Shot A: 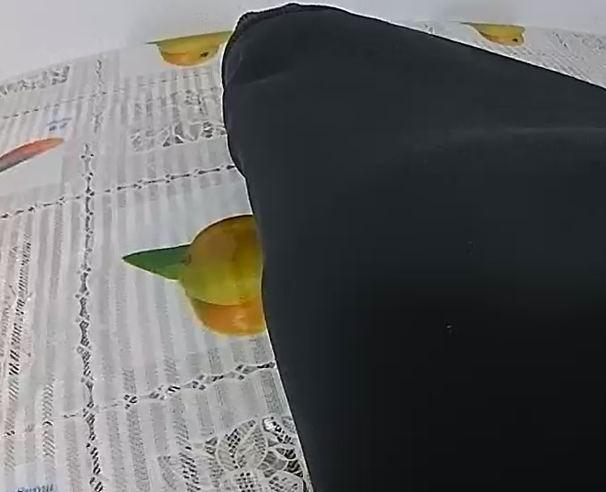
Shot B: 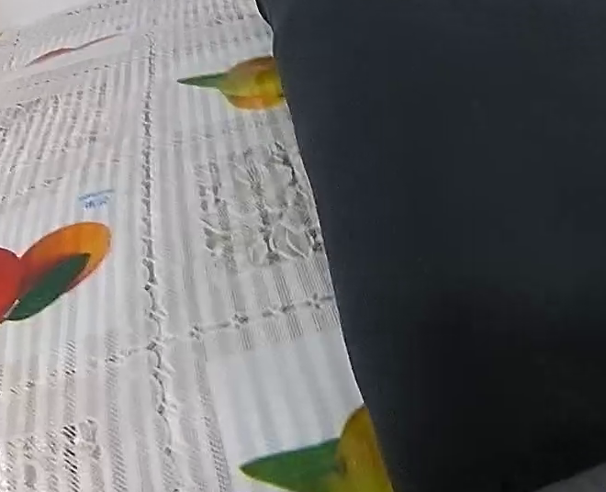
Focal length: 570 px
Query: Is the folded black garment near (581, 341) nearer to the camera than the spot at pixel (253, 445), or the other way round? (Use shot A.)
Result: The folded black garment near (581, 341)
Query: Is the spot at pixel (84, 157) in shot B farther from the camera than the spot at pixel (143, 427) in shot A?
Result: Yep
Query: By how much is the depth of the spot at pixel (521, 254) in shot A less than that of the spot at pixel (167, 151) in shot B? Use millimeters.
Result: 139 millimeters
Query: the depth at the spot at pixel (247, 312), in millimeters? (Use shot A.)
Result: 210 millimeters
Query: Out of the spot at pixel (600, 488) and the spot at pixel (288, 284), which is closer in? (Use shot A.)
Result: The spot at pixel (600, 488)
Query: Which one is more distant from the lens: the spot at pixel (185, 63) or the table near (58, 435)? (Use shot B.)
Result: The spot at pixel (185, 63)
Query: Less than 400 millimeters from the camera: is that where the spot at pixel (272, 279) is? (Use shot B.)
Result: Yep
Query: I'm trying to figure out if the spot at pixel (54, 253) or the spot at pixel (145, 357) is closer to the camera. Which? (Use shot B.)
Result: The spot at pixel (145, 357)
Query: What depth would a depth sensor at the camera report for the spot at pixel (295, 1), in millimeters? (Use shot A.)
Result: 464 millimeters
